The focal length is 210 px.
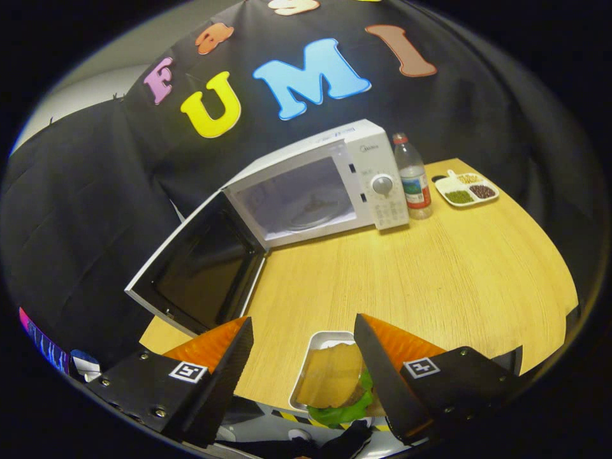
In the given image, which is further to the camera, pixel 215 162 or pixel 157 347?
pixel 215 162

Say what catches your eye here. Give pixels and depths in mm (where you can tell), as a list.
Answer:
- clear plastic bottle [412, 179]
- lettuce leaf [342, 414]
- wooden table [438, 274]: 292 mm
- white tray [327, 339]: 260 mm
- white microwave [329, 184]
- white divided dish [466, 189]: 401 mm

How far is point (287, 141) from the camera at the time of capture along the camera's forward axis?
2.362ft

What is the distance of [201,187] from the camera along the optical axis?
94.7 cm

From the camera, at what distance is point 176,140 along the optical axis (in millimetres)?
794

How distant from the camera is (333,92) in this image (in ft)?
1.770

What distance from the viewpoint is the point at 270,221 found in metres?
0.579

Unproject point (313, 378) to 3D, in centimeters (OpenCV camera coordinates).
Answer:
(1.2, 22.6, 21.0)

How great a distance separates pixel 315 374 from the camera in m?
0.215

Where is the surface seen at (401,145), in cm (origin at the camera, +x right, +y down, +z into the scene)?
(18.8, -19.2, 35.0)

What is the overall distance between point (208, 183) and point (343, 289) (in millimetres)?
869

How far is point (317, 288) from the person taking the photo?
392 millimetres

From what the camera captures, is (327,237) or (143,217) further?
(143,217)

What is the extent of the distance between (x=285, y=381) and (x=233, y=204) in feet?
1.475

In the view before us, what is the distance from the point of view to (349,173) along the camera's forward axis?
39.1 centimetres

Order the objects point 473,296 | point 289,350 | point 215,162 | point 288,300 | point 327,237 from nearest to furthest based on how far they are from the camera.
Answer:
point 473,296 → point 289,350 → point 288,300 → point 327,237 → point 215,162

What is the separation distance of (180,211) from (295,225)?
902 millimetres

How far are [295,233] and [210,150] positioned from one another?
63.7 cm
